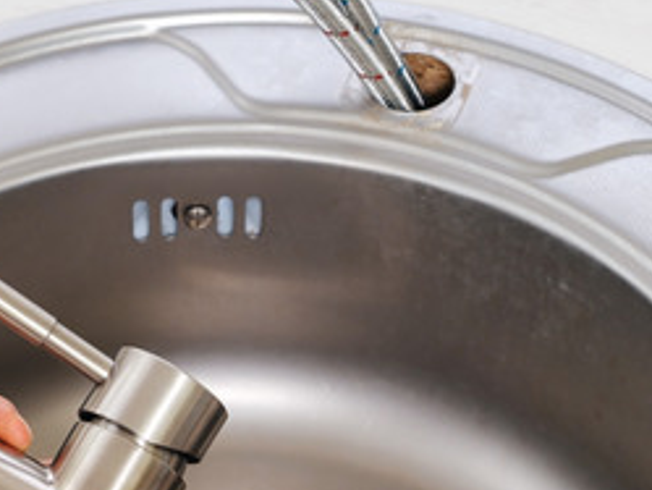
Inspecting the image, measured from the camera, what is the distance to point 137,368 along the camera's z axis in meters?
0.83

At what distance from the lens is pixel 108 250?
111 centimetres

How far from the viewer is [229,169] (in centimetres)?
108

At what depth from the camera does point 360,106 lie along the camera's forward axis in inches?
42.3

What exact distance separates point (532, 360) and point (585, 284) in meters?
0.09

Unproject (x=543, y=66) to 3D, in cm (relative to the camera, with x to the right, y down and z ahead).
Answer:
(13, -10, 108)

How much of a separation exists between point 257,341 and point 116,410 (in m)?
0.36

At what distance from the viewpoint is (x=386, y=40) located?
1.02 m

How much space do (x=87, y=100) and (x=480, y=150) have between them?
238mm

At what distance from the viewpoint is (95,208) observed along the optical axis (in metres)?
1.09

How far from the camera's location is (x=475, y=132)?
3.48ft

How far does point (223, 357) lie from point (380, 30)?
279 mm

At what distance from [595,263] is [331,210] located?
0.17 metres

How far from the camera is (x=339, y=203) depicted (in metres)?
1.09

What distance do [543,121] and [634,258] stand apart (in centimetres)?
11

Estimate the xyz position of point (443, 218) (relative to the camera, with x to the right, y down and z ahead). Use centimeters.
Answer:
(7, -2, 107)

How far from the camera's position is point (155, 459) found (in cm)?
82

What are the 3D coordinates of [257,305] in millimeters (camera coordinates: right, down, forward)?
(-44, 39, 1162)
